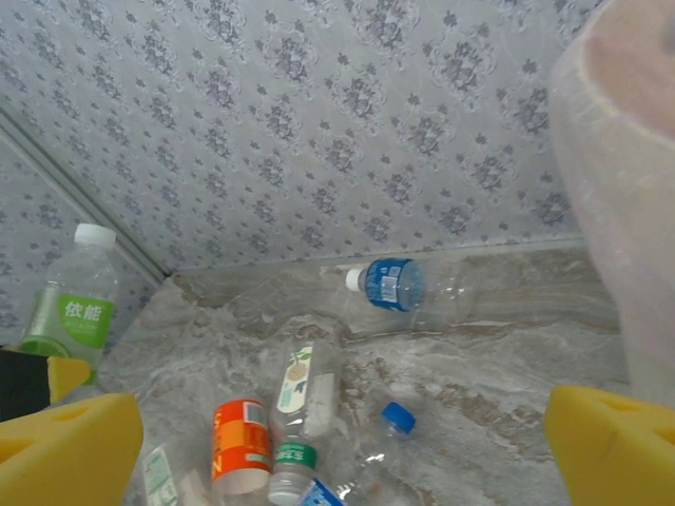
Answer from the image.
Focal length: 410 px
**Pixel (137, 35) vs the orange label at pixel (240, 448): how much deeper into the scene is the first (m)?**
0.092

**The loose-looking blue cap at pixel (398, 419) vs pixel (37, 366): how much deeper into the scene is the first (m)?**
0.067

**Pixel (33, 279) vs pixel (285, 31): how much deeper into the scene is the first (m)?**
0.275

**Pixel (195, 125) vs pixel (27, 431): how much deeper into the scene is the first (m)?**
0.505

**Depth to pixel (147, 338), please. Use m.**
0.728

